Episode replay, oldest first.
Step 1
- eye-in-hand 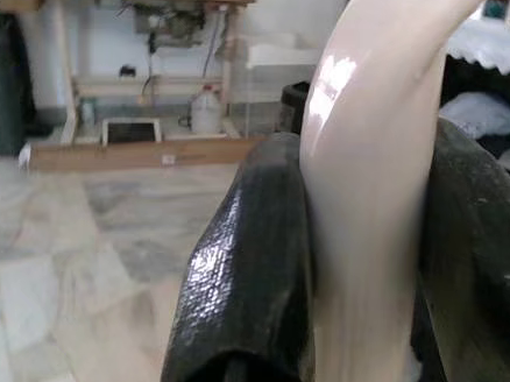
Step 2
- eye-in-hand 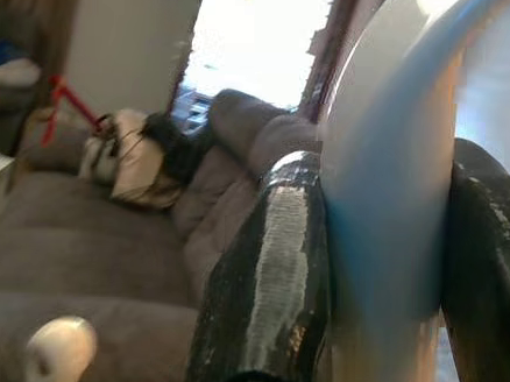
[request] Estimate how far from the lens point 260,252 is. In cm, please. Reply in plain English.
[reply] Looking through the camera, point 260,252 is about 6.2 cm away.
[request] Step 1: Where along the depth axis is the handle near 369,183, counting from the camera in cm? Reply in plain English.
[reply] The distance from the camera to the handle near 369,183 comes out to 6.7 cm.
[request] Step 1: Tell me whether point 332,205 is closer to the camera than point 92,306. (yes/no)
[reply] yes
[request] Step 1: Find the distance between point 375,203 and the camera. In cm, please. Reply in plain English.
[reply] Seen from the camera, point 375,203 lies at a depth of 6.9 cm.
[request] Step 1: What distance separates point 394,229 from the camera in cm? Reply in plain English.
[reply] The distance between the lens and point 394,229 is 7.3 cm.
